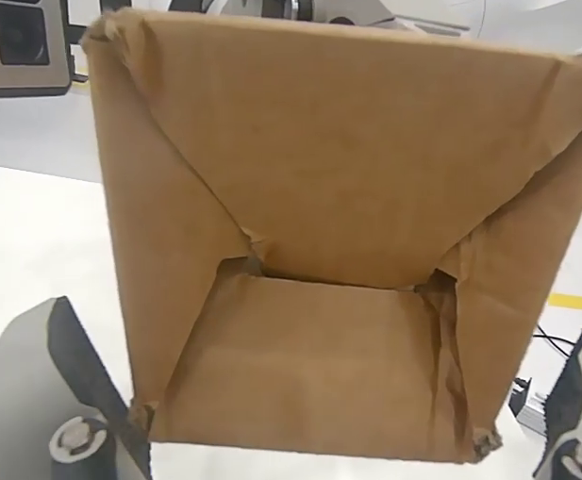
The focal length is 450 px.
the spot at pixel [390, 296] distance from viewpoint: 98 mm
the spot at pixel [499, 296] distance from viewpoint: 79 mm
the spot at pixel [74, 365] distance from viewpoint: 96 mm
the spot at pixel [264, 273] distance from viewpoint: 100 mm
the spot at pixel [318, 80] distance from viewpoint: 66 mm
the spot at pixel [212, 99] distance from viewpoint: 69 mm
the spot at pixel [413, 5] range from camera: 103 mm
